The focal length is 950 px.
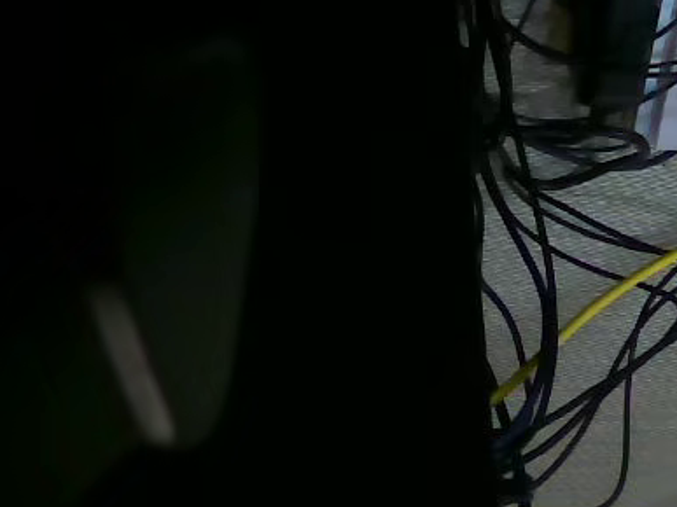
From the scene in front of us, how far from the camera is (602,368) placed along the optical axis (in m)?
0.820

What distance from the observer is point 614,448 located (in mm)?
896

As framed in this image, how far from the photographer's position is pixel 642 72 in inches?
24.73

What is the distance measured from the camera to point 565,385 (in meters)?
0.834

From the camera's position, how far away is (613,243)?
0.732 meters

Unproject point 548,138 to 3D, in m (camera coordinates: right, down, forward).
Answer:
(0.154, -0.084, 0.677)

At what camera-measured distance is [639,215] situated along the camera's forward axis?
71.4cm

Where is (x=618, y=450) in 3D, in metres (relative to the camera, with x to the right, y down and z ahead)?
(0.268, 0.187, 0.897)

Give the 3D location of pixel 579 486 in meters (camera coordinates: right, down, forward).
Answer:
(0.241, 0.230, 0.939)

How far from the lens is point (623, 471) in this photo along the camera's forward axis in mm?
919

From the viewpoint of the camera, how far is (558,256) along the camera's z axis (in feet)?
2.439

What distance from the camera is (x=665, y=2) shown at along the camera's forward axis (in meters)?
0.593
